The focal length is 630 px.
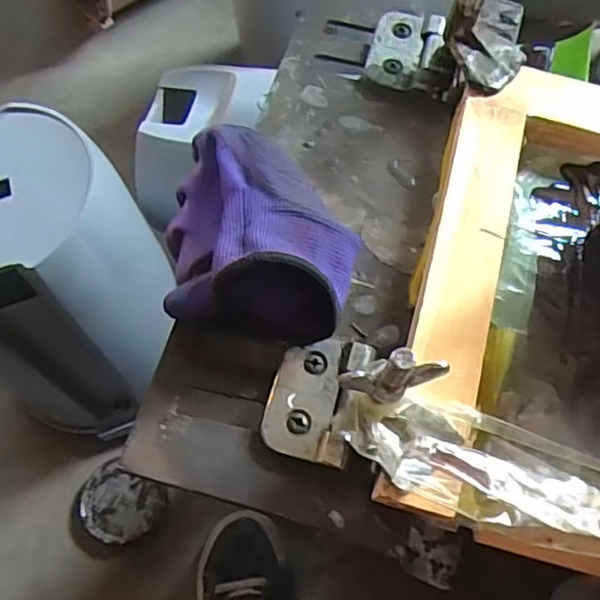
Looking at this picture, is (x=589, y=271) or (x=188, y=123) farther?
(x=188, y=123)

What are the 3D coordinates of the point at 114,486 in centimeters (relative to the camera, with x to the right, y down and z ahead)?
(-23.6, 23.7, 79.8)

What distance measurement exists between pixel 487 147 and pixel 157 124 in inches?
20.70

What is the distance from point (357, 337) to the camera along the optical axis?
0.325 m

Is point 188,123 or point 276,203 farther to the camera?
point 188,123

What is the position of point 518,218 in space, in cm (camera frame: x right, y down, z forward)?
(12.3, -4.6, 35.3)

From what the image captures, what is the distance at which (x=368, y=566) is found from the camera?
1.793ft

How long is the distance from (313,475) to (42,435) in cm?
73.8

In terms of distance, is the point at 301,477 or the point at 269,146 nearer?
the point at 301,477

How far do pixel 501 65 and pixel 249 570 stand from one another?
22.96 inches

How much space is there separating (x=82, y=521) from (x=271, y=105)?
60.8cm

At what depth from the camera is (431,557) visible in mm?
554

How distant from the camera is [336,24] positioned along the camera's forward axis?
41.1cm

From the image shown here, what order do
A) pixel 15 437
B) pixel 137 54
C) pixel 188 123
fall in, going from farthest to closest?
pixel 137 54, pixel 15 437, pixel 188 123

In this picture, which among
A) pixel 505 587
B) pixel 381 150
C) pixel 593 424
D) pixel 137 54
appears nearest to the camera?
pixel 593 424

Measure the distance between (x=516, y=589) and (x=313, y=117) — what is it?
0.429 m

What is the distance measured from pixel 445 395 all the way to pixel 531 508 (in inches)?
2.41

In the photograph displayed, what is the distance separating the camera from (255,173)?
1.077ft

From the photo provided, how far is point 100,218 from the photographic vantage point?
587 mm

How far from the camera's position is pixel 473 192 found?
33.2 centimetres

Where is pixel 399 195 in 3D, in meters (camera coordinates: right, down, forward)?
(0.057, -0.060, 0.360)

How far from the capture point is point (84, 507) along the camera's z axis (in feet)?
2.565

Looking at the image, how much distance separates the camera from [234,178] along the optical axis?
13.08 inches
